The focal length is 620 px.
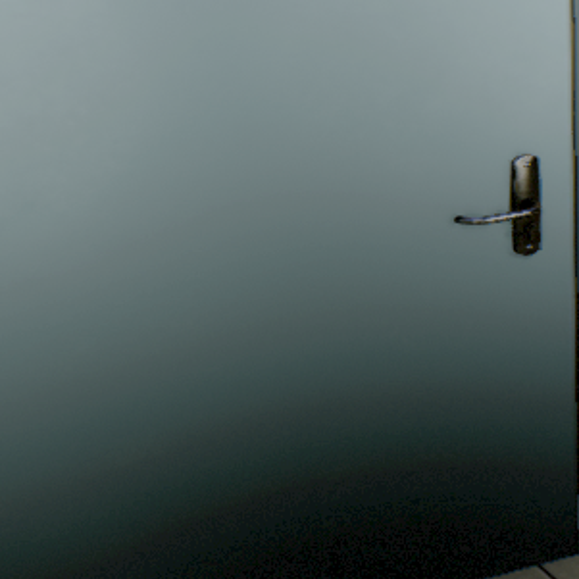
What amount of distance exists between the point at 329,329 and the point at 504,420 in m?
0.52

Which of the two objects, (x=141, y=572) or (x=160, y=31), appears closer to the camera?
(x=160, y=31)

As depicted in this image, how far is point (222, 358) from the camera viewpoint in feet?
4.46

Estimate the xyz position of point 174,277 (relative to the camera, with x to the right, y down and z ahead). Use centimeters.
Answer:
(-25, -3, 127)

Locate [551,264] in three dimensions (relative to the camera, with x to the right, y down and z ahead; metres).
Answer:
(0.58, -0.07, 1.56)

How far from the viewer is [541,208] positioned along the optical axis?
151cm

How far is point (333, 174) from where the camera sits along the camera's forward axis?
4.33 feet

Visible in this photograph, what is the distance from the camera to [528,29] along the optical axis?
1371mm

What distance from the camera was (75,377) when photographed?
1.26 metres

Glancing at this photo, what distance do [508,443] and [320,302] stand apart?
2.04ft

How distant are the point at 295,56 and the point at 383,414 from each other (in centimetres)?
83

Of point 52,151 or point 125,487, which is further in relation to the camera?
point 125,487

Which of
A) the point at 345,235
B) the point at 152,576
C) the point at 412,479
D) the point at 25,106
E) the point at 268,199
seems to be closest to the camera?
the point at 25,106

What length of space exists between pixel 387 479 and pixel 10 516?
87 centimetres

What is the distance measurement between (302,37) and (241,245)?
44 cm

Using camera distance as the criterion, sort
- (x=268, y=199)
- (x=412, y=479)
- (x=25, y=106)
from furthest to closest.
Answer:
1. (x=412, y=479)
2. (x=268, y=199)
3. (x=25, y=106)

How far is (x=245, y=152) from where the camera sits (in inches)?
48.9

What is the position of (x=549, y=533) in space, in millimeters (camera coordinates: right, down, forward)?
(621, 596, 1800)

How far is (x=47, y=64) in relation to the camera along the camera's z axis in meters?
1.06

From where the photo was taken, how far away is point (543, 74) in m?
1.41

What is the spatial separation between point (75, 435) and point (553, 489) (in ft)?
3.91

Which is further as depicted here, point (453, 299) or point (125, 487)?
point (453, 299)

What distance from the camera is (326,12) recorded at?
1.21m
